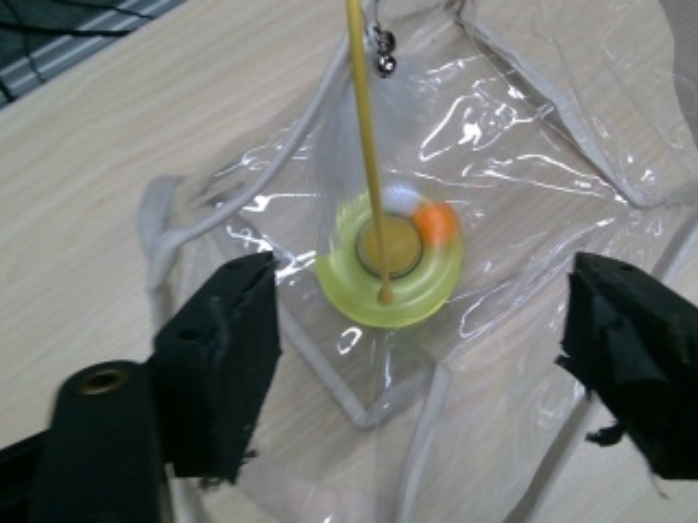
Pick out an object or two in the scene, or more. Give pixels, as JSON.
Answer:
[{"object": "yellow-green ring", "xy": [391, 266]}, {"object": "thin yellow rod", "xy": [365, 140]}, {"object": "small orange ball", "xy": [437, 223]}]

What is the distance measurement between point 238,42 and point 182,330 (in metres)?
0.337

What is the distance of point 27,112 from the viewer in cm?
35.4

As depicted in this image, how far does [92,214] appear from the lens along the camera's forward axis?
0.336 m

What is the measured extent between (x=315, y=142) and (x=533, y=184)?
0.156 metres

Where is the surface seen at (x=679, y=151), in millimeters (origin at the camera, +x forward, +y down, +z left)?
(326, -81, -241)

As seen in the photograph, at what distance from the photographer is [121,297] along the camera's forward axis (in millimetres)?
323

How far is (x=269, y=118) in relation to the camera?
0.344m

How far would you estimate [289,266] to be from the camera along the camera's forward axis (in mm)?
319

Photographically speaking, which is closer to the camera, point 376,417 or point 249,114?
point 376,417

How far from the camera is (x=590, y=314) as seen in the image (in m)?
0.087

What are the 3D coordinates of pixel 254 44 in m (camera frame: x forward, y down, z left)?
(0.357, -0.162, 0.070)

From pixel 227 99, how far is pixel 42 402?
0.235 metres

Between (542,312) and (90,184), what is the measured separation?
32.1cm

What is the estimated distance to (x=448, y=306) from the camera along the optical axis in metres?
0.311

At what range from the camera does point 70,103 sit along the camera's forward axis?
1.160 feet

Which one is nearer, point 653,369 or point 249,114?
point 653,369

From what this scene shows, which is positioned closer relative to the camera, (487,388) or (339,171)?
(487,388)
